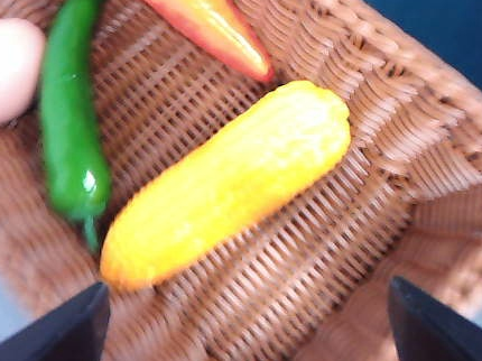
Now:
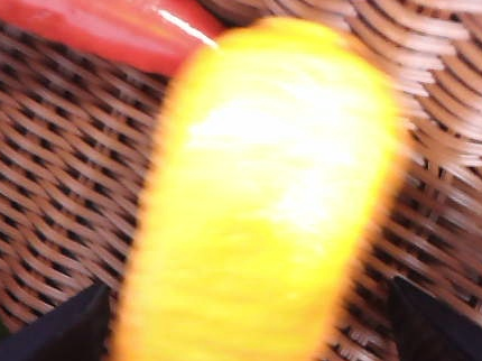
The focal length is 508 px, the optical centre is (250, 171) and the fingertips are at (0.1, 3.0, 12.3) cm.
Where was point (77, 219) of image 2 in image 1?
[162, 126]
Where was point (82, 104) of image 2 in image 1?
[183, 72]
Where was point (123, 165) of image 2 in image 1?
[195, 107]
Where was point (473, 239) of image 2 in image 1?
[354, 181]
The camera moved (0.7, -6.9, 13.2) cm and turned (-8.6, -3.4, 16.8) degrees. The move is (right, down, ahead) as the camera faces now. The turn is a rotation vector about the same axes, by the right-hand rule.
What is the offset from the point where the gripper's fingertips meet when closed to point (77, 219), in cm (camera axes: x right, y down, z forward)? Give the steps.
Same point in image 1: (162, 126)
Lens distortion: small
Corrected for the turn = (162, 126) rotated by (8.6, 3.4, -16.8) degrees = (170, 73)
Disparity in y = 73 - 219 = -146 px
Pixels from centre = 73 - 171 = -98 px
Depth = (focal length * move down - pixels from centre * move ahead) / disparity = (508 * (-6.9) - (-98) * 13.2) / (-146) = (-3505.2 - (-1293.6)) / (-146) = -2211.6 / (-146) = 15.1 cm
Right of the camera = (x - centre x) * depth / focal length = (77 - 250) * 15.1 / 508 = -5.1 cm
Down from the camera = (y - centre y) * depth / focal length = (219 - 171) * 15.1 / 508 = 1.4 cm
Offset = (right, down, depth) - fingertips = (-5.1, 1.4, 15.1) - (0.1, 3.0, 12.3) = (-5.2, -1.6, 2.8) cm
Between the fingers? no
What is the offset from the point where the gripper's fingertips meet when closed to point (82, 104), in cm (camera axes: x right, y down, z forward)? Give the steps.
Same point in image 1: (183, 72)
Lens distortion: small
Corrected for the turn = (183, 72) rotated by (8.6, 3.4, -16.8) degrees = (173, 12)
Disparity in y = 12 - 104 = -92 px
Pixels from centre = 12 - 171 = -159 px
Depth = (focal length * move down - pixels from centre * move ahead) / disparity = (508 * (-6.9) - (-159) * 13.2) / (-92) = (-3505.2 - (-2098.8)) / (-92) = -1406.4 / (-92) = 15.3 cm
Right of the camera = (x - centre x) * depth / focal length = (82 - 250) * 15.3 / 508 = -5.1 cm
Down from the camera = (y - centre y) * depth / focal length = (104 - 171) * 15.3 / 508 = -2.0 cm
Offset = (right, down, depth) - fingertips = (-5.1, -2.0, 15.3) - (0.1, 3.0, 12.3) = (-5.2, -5.0, 3.0) cm
Between the fingers? no
